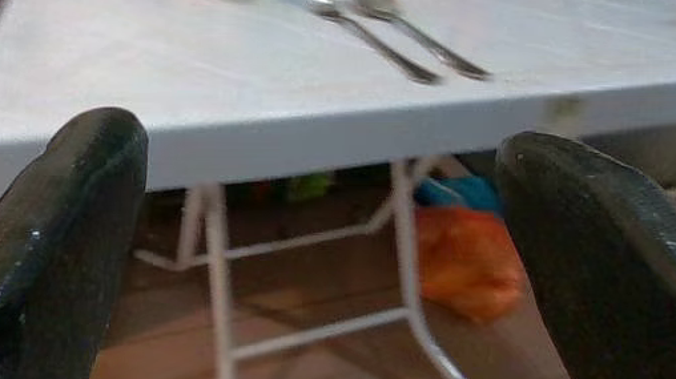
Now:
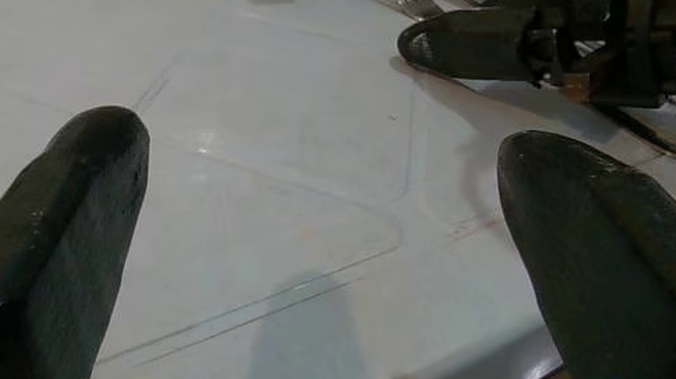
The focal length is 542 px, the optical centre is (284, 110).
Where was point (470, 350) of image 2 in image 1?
[253, 118]
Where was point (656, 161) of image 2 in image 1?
[407, 80]
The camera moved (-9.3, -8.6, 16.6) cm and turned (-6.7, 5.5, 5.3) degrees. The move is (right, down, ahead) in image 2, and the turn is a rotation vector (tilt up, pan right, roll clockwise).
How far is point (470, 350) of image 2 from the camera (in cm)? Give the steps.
In image 1: (253, 118)
Lens distortion: small
Without the rotation = (253, 118) rotated by (6.7, -5.5, -5.3) degrees = (198, 60)
Parallax in y = 60 - 350 = -290 px
Pixels from centre = 60 - 110 = -50 px
Depth = (focal length * move down - pixels from centre * move ahead) / parallax = (542 * (-8.6) - (-50) * 16.6) / (-290) = (-4661.2 - (-830)) / (-290) = -3831.2 / (-290) = 13.2 cm
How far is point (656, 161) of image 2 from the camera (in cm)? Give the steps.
In image 1: (407, 80)
Lens distortion: small
Without the rotation = (407, 80) rotated by (6.7, -5.5, -5.3) degrees = (348, 8)
Parallax in x = 348 - 656 = -308 px
Pixels from centre = 348 - 284 = 64 px
Depth = (focal length * move right - pixels from centre * move ahead) / parallax = (542 * (-9.3) - 64 * 16.6) / (-308) = (-5040.6 - 1062.4) / (-308) = -6103 / (-308) = 19.8 cm
